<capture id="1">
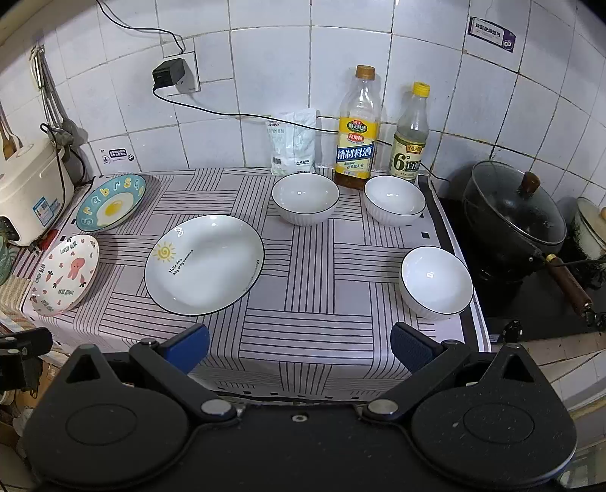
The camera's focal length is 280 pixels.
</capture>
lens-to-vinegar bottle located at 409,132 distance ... 46.1 centimeters
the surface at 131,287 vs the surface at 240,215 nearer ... the surface at 131,287
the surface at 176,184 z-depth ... 60.1 centimeters
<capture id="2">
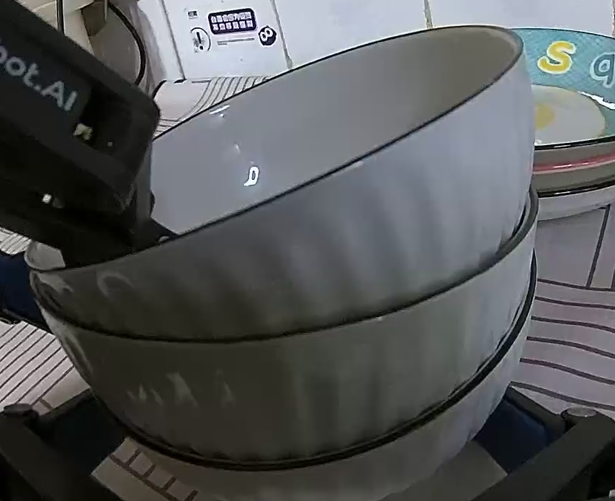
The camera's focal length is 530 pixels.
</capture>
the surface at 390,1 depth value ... 40.3 centimeters
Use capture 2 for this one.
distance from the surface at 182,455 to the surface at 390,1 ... 40.8 centimeters
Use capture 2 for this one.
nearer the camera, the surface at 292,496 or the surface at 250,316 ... the surface at 250,316
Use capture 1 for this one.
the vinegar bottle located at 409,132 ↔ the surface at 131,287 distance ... 57.5 centimeters
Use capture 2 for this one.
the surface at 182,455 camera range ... 8.5 centimeters
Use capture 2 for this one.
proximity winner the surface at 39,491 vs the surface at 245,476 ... the surface at 39,491
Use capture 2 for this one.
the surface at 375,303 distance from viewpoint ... 6.8 centimeters
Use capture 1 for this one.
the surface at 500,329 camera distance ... 44.8 centimeters
